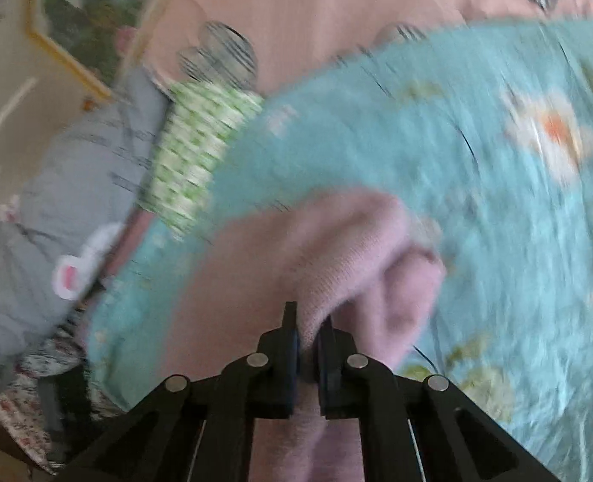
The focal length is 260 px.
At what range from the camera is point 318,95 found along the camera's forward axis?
1.253ft

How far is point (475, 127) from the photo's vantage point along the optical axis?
0.193 m

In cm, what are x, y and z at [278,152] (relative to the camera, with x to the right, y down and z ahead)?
(-2.8, -13.7, 38.6)

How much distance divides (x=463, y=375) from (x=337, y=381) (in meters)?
0.122

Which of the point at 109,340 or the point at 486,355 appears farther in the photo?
the point at 109,340

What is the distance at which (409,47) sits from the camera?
28.5 cm

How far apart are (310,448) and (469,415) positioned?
0.073 metres

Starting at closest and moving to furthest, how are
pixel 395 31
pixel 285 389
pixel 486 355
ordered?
pixel 285 389, pixel 486 355, pixel 395 31

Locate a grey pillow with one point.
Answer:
[70, 182]

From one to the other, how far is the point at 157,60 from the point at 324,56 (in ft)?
1.485

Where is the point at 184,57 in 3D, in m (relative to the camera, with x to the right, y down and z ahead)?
(-0.277, -0.447, 0.477)

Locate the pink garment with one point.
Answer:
(332, 258)

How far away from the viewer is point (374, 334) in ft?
0.398

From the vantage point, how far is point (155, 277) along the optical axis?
1.776 ft

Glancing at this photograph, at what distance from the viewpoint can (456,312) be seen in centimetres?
15.4

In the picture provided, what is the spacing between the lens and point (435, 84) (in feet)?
0.770

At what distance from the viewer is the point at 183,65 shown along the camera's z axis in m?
0.503

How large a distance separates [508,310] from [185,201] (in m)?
0.602

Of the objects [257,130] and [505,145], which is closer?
[505,145]
